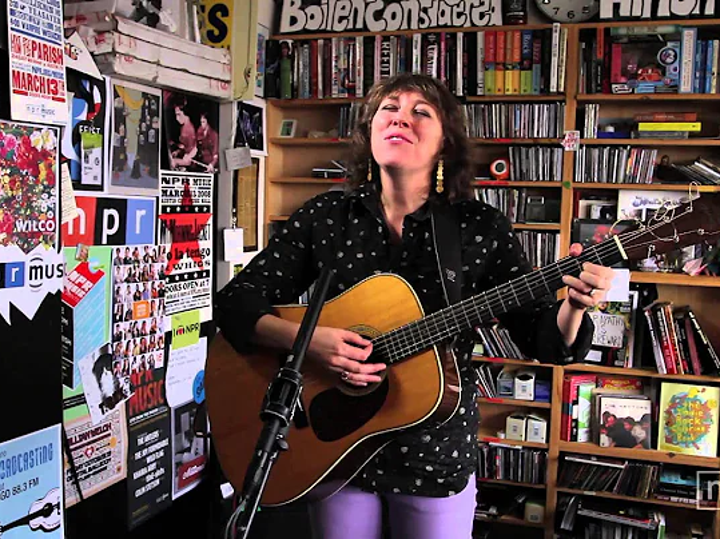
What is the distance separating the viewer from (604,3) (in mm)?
3097

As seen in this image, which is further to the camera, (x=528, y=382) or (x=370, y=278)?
(x=528, y=382)

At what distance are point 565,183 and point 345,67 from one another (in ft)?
3.62

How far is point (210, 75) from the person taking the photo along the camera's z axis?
294cm

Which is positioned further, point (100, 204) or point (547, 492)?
point (547, 492)

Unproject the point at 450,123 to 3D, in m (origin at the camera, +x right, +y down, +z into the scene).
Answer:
(0.18, -0.29, 1.52)

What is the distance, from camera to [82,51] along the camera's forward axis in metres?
2.37

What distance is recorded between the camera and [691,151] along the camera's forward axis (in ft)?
10.6

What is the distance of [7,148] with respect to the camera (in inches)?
74.8

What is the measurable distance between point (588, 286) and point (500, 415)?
7.72 feet

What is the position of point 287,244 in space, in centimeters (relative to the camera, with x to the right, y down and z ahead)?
(-15, -5, 154)

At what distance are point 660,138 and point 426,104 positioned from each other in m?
2.00

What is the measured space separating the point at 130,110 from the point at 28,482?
1273 mm

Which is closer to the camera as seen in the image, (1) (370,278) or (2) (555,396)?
(1) (370,278)

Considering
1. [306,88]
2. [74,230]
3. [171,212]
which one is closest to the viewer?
[74,230]

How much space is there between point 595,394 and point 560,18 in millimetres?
1622

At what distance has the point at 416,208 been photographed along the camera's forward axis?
150 cm

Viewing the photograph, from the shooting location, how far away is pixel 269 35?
3524 millimetres

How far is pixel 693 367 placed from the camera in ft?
10.3

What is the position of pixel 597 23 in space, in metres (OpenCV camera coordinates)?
(0.97, -1.01, 3.11)

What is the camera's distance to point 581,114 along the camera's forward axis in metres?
3.23

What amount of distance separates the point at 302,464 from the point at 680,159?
8.16ft

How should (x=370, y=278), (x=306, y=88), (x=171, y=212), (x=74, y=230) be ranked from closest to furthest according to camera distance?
(x=370, y=278) < (x=74, y=230) < (x=171, y=212) < (x=306, y=88)
